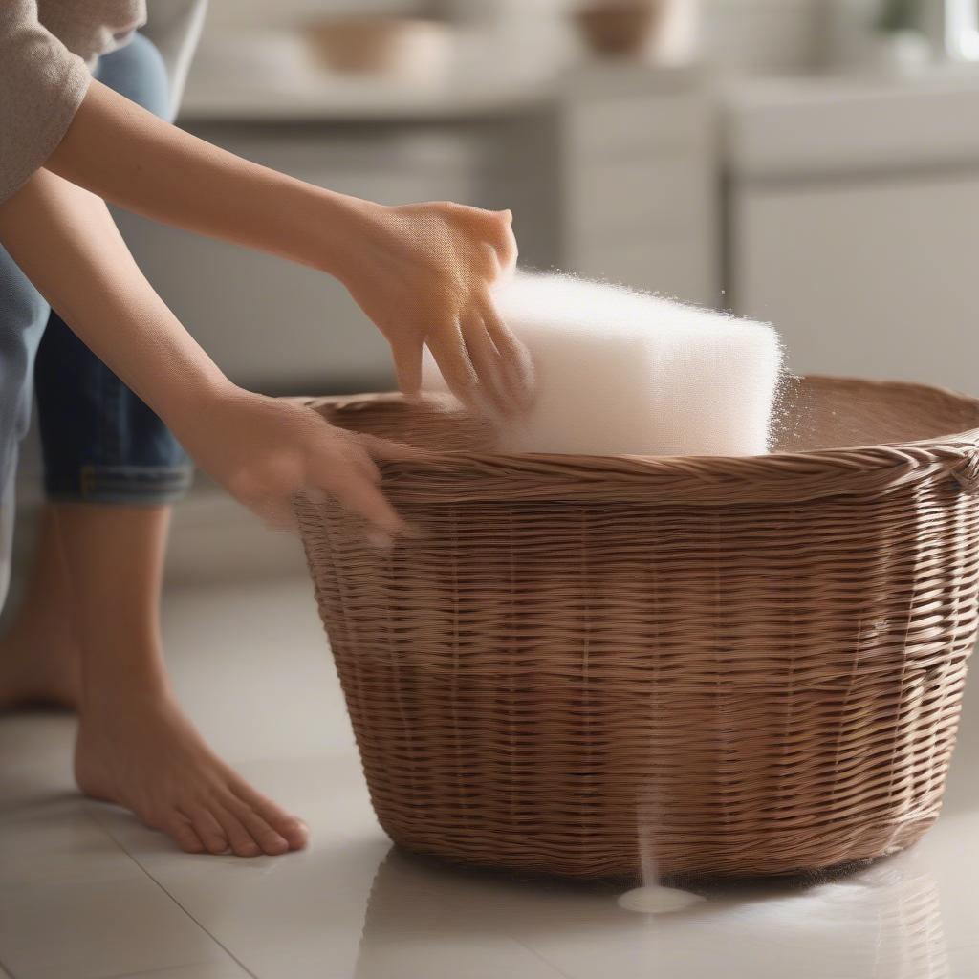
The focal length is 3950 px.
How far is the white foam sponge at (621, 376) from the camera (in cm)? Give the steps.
Opposite edges: (506, 324), (779, 338)
Actual size ≈ 17.8 cm
Apparent size = sqrt((779 - 506)^2 + (338 - 324)^2) = 273 px
Depth = focal length * actual size / apparent size = 3950 * 17.8 / 273 = 257.5 cm
